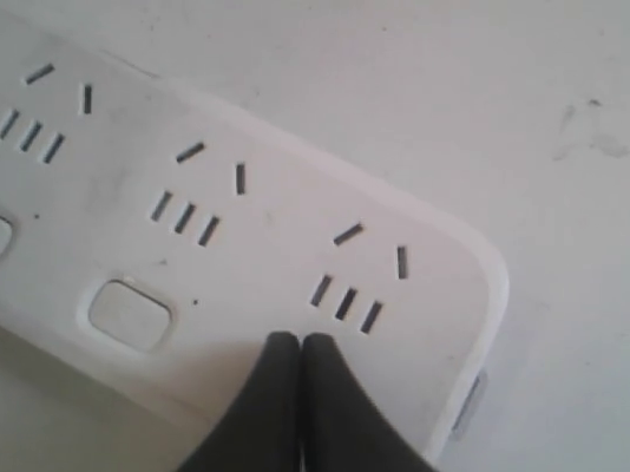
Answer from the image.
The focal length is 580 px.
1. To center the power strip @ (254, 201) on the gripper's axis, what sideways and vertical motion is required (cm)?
0.9 centimeters to the left / 3.8 centimeters up
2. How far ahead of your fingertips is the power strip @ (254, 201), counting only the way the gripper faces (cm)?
2.4 centimeters
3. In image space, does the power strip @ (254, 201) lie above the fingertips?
yes
